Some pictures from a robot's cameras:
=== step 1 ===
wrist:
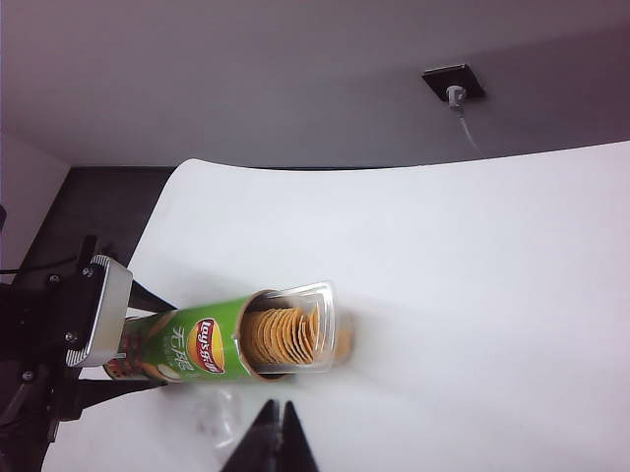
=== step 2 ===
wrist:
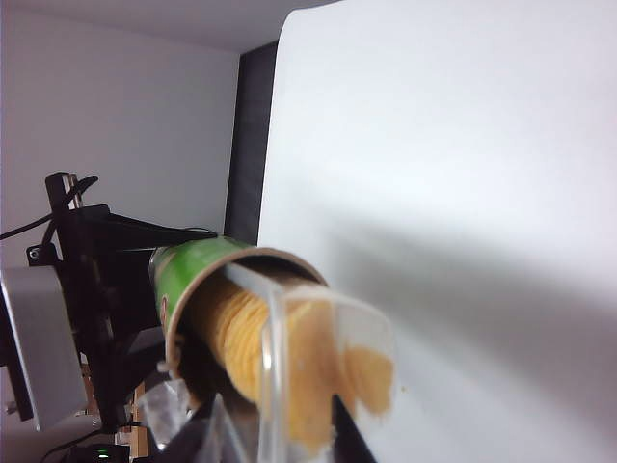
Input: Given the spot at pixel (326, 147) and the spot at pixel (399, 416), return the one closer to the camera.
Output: That's the spot at pixel (399, 416).
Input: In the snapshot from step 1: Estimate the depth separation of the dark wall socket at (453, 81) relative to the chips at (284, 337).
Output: My estimate is 0.502 m.
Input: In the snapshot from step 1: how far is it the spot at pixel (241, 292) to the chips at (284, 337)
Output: My estimate is 0.174 m.
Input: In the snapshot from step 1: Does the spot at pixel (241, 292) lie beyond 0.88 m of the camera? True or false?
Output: False
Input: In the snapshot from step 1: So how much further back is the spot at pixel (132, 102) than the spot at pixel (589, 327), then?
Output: Depth difference is 1.239 m.
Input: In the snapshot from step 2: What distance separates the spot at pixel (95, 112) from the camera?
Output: 2.343 m from the camera.
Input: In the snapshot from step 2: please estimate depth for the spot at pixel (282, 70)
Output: Roughly 0.565 m.
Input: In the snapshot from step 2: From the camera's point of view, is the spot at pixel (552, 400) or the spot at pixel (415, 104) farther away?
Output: I'd go with the spot at pixel (415, 104).
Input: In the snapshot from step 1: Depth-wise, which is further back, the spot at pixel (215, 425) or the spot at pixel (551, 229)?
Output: The spot at pixel (215, 425), it's more distant.
